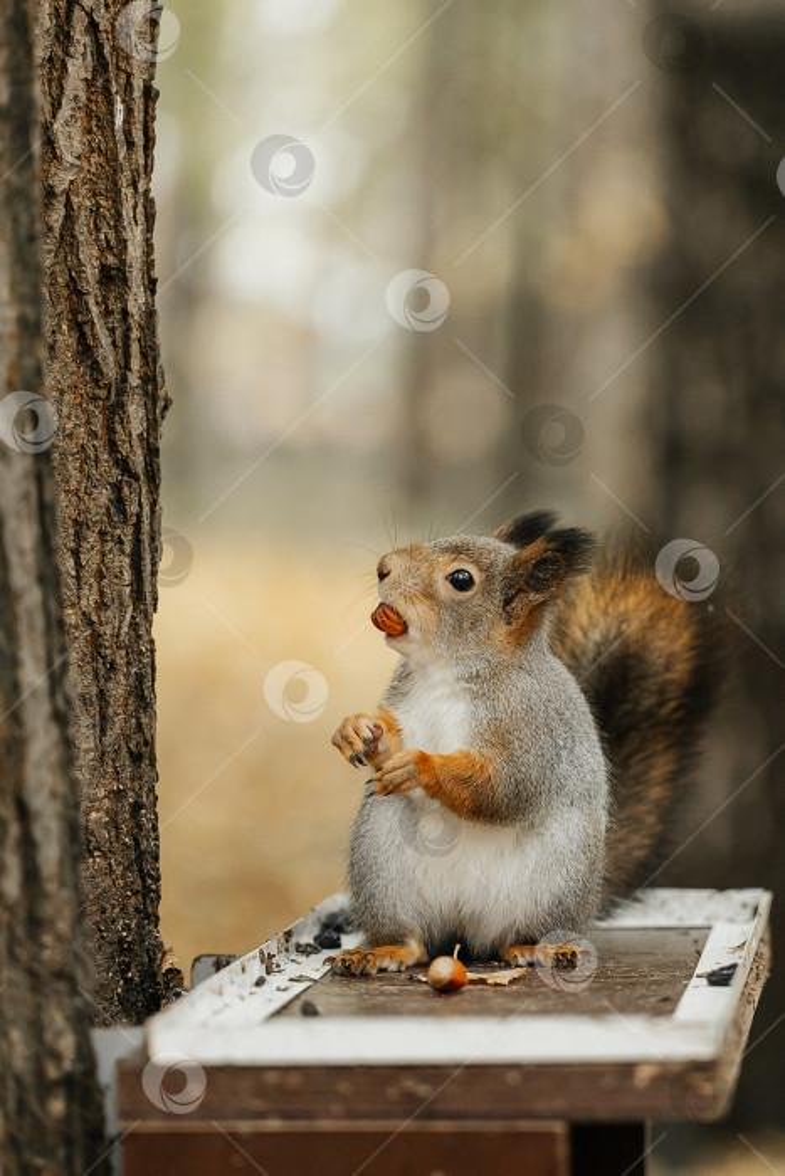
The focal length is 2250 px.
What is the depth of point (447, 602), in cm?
112.6
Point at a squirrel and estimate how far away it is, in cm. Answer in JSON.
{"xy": [518, 740], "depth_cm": 108.6}
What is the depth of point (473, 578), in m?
1.130
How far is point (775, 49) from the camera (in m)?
1.602
